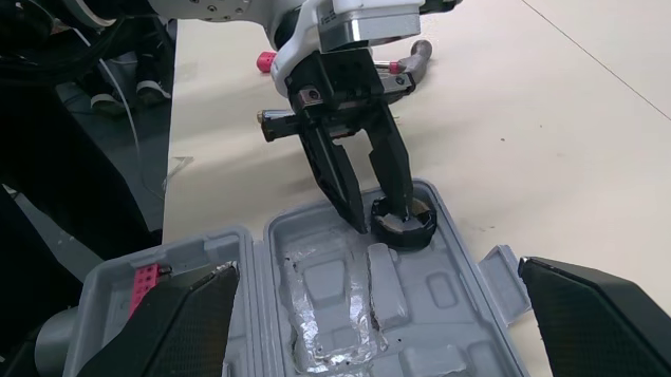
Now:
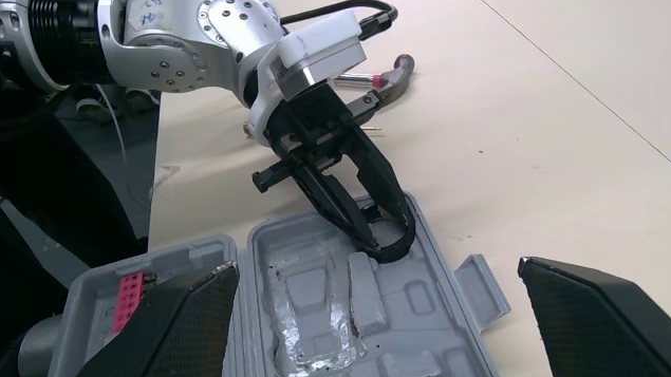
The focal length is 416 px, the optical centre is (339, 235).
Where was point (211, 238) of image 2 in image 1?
[227, 229]
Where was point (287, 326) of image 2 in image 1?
[306, 320]
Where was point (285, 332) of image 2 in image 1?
[303, 325]
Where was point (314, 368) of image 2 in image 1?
[333, 362]
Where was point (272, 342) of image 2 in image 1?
[290, 336]
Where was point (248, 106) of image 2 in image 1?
moved
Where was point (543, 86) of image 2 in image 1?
[567, 70]
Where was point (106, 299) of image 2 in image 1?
[121, 291]
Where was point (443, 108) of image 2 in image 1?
[462, 94]
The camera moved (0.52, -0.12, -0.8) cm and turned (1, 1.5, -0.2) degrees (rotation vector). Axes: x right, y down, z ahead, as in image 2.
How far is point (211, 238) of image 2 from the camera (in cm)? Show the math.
In image 1: (227, 229)
Lens distortion: small
Without the rotation = (227, 229) rotated by (-1, -1.5, 0.2) degrees = (215, 236)
Parallax in x = 215 - 211 = 4 px, too small to triangulate
Depth ≈ 28.9 cm
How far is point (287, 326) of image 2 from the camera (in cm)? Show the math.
In image 1: (306, 320)
Lens distortion: small
Without the rotation = (306, 320) rotated by (-1, -1.5, 0.2) degrees = (295, 328)
Parallax in x = 295 - 287 = 8 px, too small to triangulate
Depth ≈ 25.2 cm
